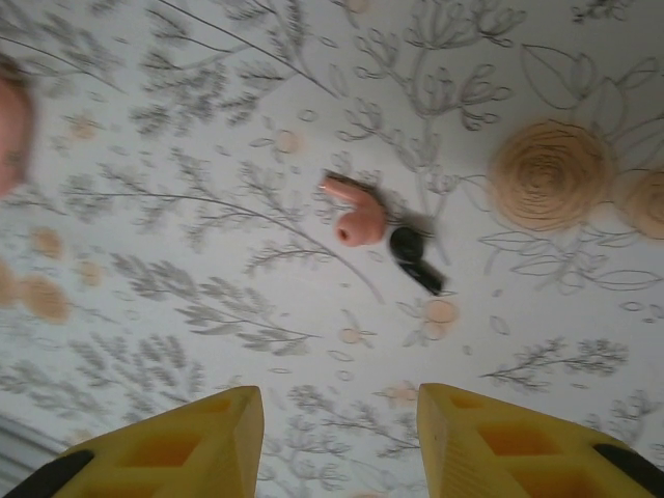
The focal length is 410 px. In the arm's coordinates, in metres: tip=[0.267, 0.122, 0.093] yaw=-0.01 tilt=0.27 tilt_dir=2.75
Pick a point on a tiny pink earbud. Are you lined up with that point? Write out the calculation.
Tiny pink earbud: at (360, 227)
Spot straight below the gripper: (386, 269)
Offset right in the image ≈ -0.007 m
Offset up in the image ≈ 0.023 m
Image right, in the arm's axes = (cos(yaw), sin(yaw)) = (cos(-0.01), sin(-0.01)) = (1.000, -0.010)
Image up, in the arm's axes = (-sin(yaw), cos(yaw)) = (0.010, 1.000)
Move = offset right * image right + offset up * image up = -0.007 * (1.000, -0.010) + 0.023 * (0.010, 1.000) = (-0.007, 0.023) m
Goal = tip + move = (0.267, 0.122) + (-0.007, 0.023) = (0.260, 0.145) m
Distance to move = sqrt((-0.007)^2 + 0.023^2) = 0.024 m
Lined up (within 0.02 m)? 0.024 >= 0.02, so no
